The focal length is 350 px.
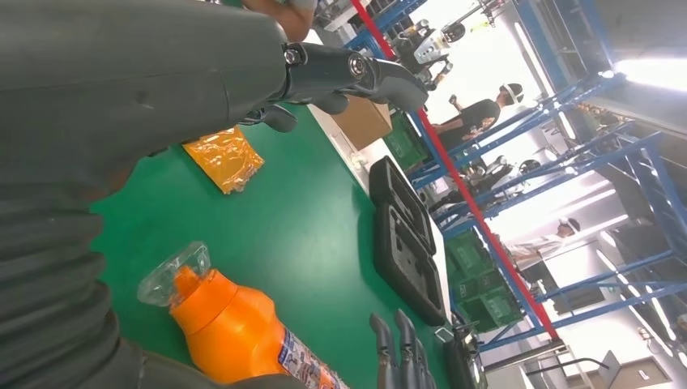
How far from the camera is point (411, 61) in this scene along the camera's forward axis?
4176 mm

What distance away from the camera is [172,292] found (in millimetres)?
298

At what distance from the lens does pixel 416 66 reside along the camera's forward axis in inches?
165.02

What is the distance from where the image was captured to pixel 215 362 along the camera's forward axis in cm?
28.0

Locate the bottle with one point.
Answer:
(236,328)
